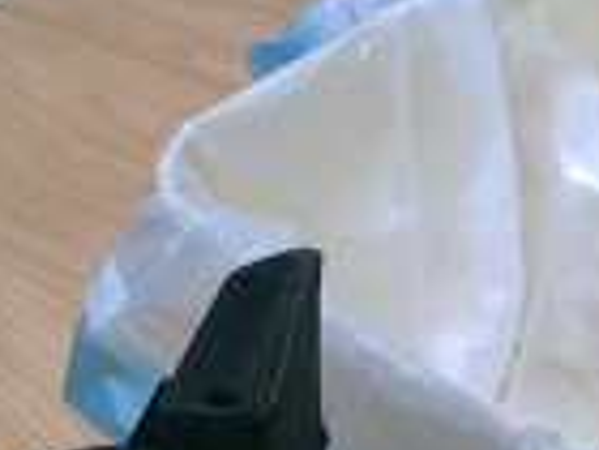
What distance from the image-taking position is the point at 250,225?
19.4 centimetres

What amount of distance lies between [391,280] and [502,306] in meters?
0.04

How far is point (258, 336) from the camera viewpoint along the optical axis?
8.5cm

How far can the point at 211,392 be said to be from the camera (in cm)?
7.5

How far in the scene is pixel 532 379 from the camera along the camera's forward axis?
301mm

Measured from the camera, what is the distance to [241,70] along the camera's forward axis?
0.53 meters

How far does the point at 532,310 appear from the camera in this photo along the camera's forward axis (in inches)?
11.40

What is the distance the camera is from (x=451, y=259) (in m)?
0.28

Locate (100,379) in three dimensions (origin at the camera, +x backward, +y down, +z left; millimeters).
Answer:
(-215, 35, 44)

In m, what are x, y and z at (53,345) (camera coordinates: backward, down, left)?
(-0.386, 0.049, 0.097)

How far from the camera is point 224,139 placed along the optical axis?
0.741 ft

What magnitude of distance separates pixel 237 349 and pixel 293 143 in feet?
0.52

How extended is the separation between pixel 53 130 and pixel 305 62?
300 millimetres

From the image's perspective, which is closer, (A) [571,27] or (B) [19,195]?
(A) [571,27]

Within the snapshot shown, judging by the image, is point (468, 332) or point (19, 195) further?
point (19, 195)

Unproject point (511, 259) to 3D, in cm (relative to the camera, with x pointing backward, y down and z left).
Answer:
(-27.6, 1.0, -6.4)

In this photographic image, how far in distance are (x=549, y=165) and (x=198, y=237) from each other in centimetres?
13.3

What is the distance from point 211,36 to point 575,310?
13.38 inches

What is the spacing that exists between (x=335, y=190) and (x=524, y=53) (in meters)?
0.08

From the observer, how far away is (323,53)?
0.795 feet
